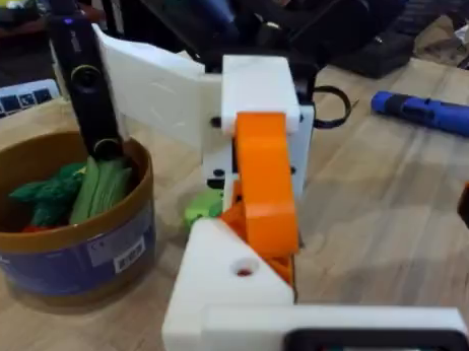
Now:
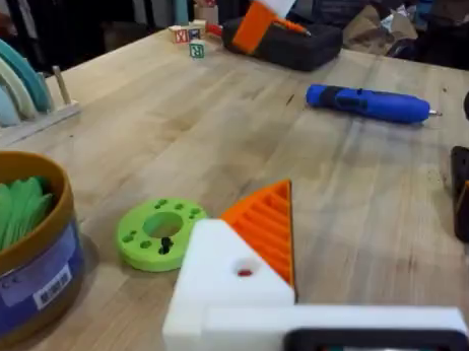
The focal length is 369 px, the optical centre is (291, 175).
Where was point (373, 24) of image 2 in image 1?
[446, 35]
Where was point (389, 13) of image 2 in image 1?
[464, 24]
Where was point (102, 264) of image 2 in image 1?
[169, 240]
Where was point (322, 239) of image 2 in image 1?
[376, 245]
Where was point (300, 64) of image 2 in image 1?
[367, 71]
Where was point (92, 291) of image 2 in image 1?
[160, 265]
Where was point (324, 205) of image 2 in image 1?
[381, 211]
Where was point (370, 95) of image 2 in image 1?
[437, 106]
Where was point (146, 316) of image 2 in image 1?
hidden
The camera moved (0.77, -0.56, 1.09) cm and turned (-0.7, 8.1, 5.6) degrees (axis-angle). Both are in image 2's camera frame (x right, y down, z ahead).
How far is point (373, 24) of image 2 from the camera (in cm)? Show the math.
In image 1: (446, 35)
Lens distortion: small
Without the rotation = (446, 35) rotated by (0.7, -8.1, -5.6) degrees = (375, 25)
Parallax in x = 375 - 373 = 2 px, too small to triangulate
Estimated depth ≈ 160.0 cm
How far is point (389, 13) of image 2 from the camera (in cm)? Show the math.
In image 1: (464, 24)
Lens distortion: small
Without the rotation = (464, 24) rotated by (0.7, -8.1, -5.6) degrees = (390, 14)
Parallax in x = 390 - 389 = 1 px, too small to triangulate
Estimated depth ≈ 174.1 cm
